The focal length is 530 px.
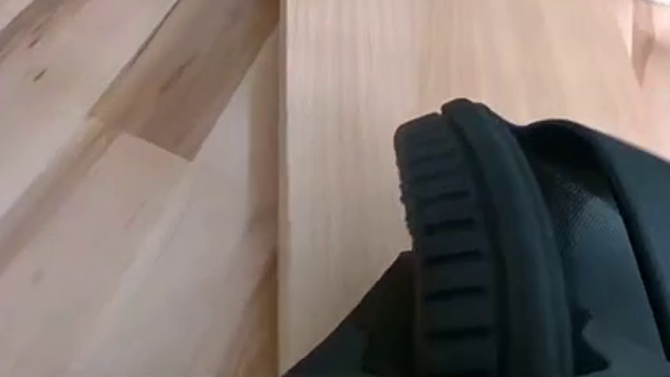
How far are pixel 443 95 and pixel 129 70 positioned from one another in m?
0.133

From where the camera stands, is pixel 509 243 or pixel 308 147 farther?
pixel 308 147

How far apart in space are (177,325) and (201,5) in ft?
0.492

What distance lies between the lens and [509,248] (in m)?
0.071

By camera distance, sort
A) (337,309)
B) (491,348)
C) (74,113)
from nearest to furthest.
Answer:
1. (491,348)
2. (337,309)
3. (74,113)

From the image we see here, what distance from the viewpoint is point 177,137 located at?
0.754 feet

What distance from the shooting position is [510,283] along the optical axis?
6.8 centimetres

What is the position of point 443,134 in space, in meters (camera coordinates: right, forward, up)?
(0.018, 0.086, 0.009)

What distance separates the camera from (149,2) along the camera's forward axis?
9.95 inches

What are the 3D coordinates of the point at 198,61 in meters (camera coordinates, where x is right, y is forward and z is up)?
(-0.060, 0.248, 0.057)

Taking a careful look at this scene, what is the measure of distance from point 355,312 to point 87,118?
18.1 cm

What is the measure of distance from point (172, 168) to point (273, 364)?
8.7 centimetres

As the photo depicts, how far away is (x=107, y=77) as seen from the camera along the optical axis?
0.232 metres

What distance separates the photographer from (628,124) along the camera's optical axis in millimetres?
257

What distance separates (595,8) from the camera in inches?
11.30

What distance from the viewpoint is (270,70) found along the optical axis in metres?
0.257

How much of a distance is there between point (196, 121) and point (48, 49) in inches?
2.48

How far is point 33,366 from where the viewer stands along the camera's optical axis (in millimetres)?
183

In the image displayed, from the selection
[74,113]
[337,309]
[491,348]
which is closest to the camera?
[491,348]

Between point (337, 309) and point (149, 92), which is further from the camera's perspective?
point (149, 92)

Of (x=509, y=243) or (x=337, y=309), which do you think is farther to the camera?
(x=337, y=309)

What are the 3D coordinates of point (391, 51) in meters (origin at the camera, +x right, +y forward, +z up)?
(0.025, 0.224, 0.058)

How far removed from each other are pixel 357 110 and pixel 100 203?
0.102 m
